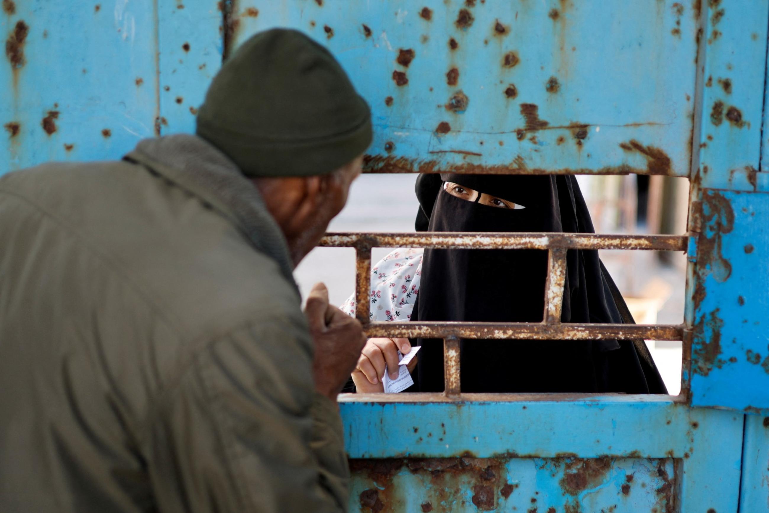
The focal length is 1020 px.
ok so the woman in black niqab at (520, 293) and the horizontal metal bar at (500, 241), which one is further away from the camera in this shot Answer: woman in black niqab
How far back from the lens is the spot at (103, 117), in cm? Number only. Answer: 137.9
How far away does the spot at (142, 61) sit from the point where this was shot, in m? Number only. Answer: 1.373
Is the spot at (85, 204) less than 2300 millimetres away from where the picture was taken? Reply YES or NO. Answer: YES
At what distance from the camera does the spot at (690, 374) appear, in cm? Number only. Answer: 143.5
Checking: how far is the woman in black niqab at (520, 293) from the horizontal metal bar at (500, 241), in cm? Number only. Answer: 37.5
